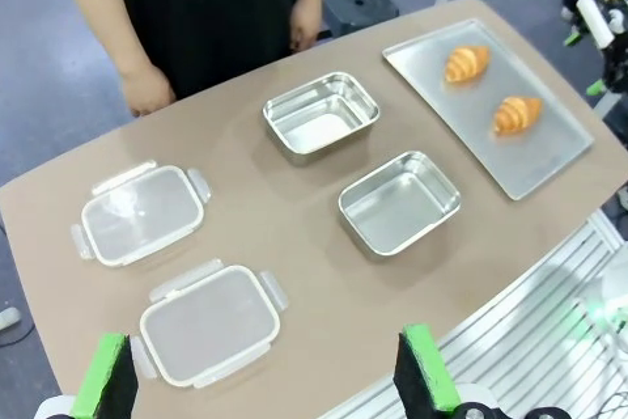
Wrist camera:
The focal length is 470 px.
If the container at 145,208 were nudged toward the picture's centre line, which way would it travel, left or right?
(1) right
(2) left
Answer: (1)
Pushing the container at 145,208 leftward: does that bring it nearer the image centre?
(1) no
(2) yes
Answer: (1)
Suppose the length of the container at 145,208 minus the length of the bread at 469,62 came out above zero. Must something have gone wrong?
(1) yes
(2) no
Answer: (2)
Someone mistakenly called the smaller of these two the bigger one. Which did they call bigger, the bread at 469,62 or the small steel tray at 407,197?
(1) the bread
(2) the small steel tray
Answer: (1)
